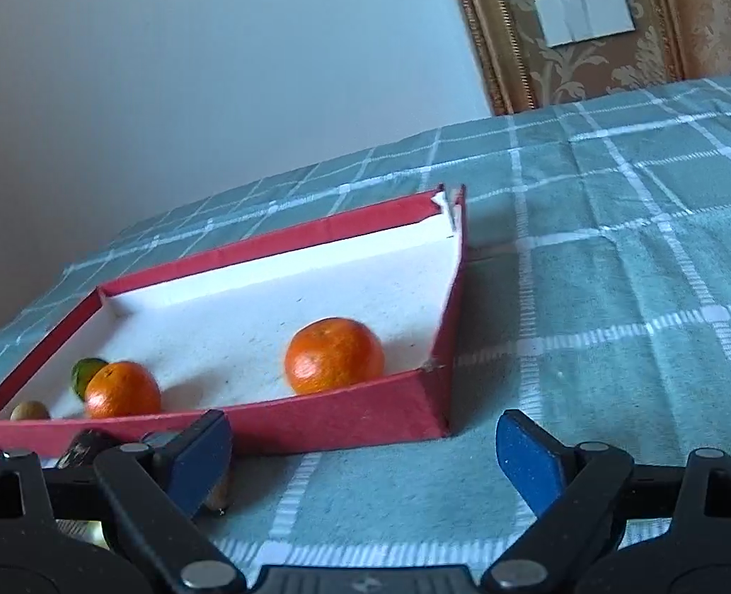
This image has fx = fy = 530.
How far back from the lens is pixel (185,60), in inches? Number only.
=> 33.9
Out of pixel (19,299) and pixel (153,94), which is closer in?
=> pixel (153,94)
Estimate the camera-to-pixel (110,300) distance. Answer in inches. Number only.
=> 17.2
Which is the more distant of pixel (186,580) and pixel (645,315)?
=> pixel (645,315)
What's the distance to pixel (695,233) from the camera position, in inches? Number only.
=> 10.3
